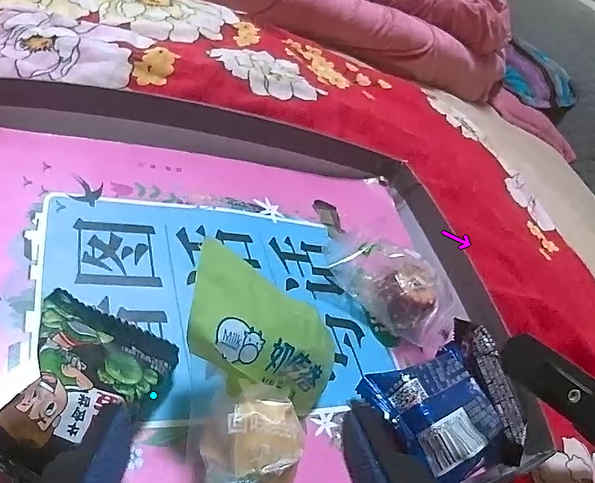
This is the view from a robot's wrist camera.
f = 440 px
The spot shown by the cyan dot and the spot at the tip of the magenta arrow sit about 11 inches from each other.
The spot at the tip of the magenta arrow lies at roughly 13 inches from the camera.
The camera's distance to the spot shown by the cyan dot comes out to 5 inches.
